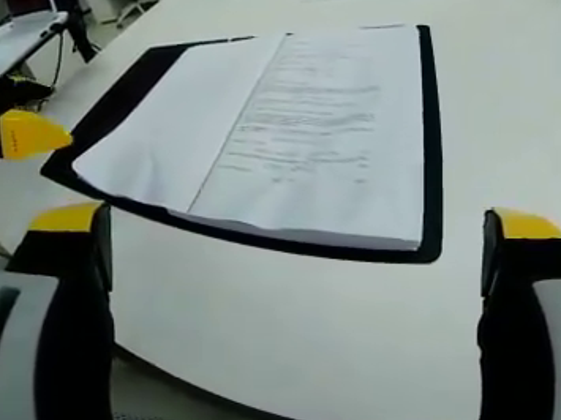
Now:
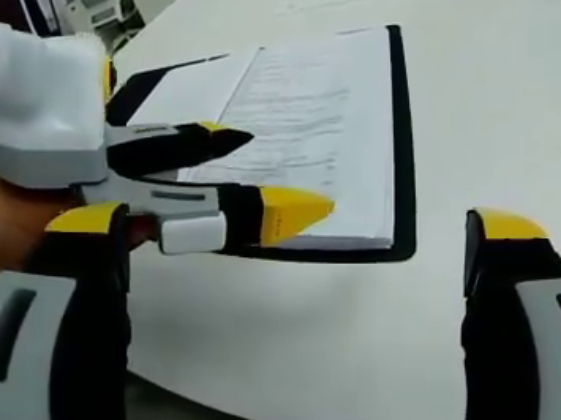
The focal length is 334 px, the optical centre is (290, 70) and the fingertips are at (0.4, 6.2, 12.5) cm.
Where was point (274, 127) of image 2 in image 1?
[301, 118]
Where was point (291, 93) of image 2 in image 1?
[320, 85]
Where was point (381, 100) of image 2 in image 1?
[411, 100]
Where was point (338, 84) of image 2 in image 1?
[369, 80]
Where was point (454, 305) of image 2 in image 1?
[472, 306]
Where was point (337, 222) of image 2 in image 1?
[366, 221]
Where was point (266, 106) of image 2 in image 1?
[293, 96]
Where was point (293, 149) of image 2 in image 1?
[322, 143]
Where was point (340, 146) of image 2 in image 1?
[371, 144]
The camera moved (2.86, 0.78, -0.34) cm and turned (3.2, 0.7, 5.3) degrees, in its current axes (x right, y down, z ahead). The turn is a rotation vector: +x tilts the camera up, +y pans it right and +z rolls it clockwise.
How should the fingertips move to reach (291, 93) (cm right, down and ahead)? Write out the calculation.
In image 1: (320, 85)
Lens distortion: small
With the camera's turn undone = (320, 85) rotated by (-3.2, -0.7, -5.3) degrees = (318, 101)
Parallax in x = 318 - 291 = 27 px
Pixels from centre = 318 - 290 = 28 px
Depth = (focal length · move right - pixels from centre · move ahead) / parallax = (334 · 2.86 - 28 · (-0.34)) / 27 = (955.24 - (-9.52)) / 27 = 964.76 / 27 = 35.7 cm
Right of the camera = (x - centre x) · depth / focal length = (291 - 290) · 35.7 / 334 = 0.1 cm
Down from the camera = (y - centre y) · depth / focal length = (93 - 70) · 35.7 / 334 = 2.5 cm
Offset = (right, down, depth) - fingertips = (0.1, 2.5, 35.7) - (0.4, 6.2, 12.5) = (-0.3, -3.7, 23.2) cm
Is that point where the fingertips would close? no
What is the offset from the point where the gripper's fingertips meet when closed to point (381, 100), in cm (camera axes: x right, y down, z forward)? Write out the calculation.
In image 1: (411, 100)
Lens distortion: too large to triangulate
Depth ≈ 30.4 cm
Right of the camera ≈ 8.5 cm
Down from the camera ≈ 2.8 cm
Offset = (right, down, depth) - fingertips = (8.5, 2.8, 30.4) - (0.4, 6.2, 12.5) = (8.1, -3.4, 17.9) cm
Is that point where the fingertips would close? no
